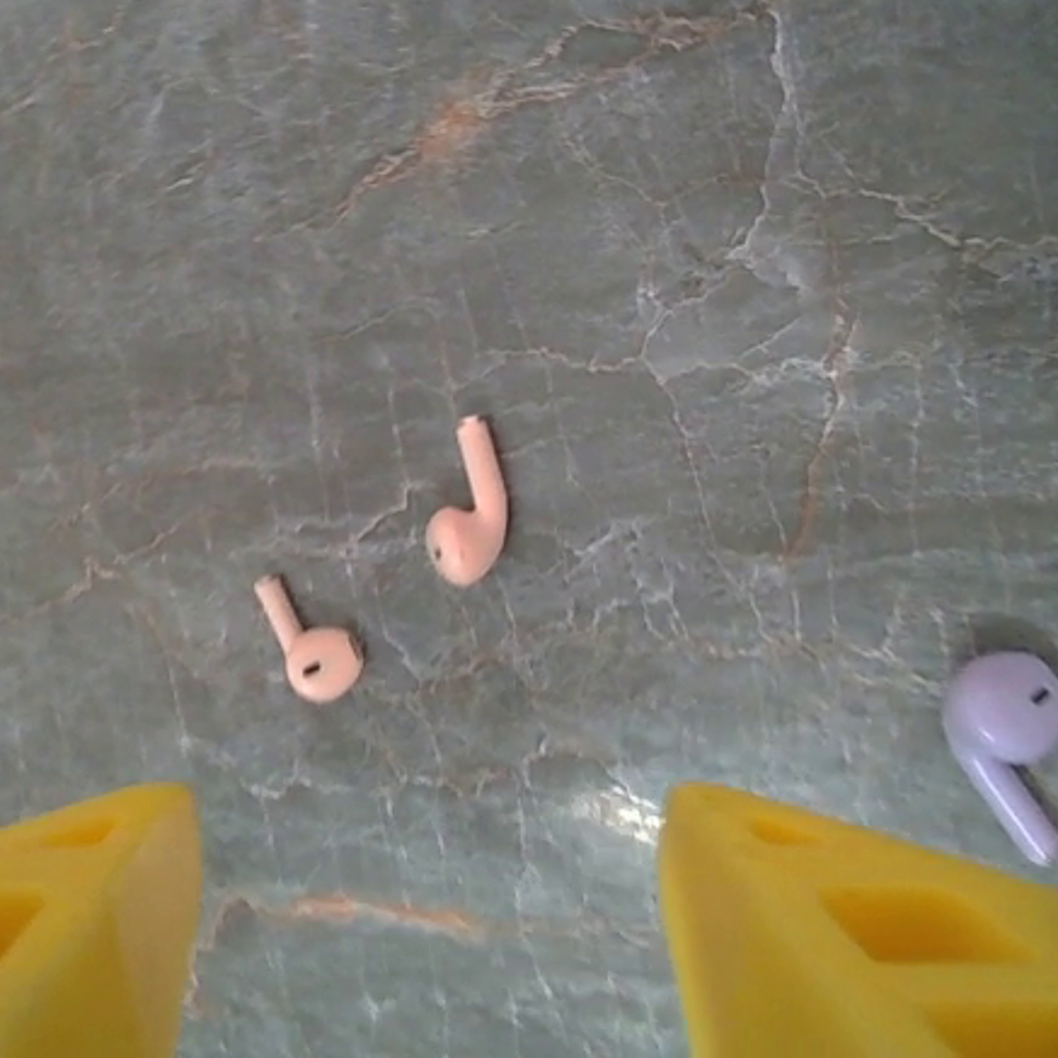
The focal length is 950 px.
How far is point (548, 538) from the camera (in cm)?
18.4
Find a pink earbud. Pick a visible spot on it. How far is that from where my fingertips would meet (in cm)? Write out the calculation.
Where the fingertips would meet: at (429, 825), depth ≈ 9.3 cm
Pink earbud: at (461, 536), depth ≈ 18.1 cm
Ahead = object depth − fingertip depth = 18.1 − 9.3 = 8.8 cm
Right of the fingertips ≈ 0.6 cm
Down from the fingertips ≈ -2.2 cm
Distance = √(ahead² + right² + down²) = √(8.8² + 0.6² + (-2.2)²) = 9.1 cm
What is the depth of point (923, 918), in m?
0.07
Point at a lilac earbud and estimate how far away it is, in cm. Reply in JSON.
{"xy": [1005, 705], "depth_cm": 13.7}
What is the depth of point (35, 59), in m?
0.24
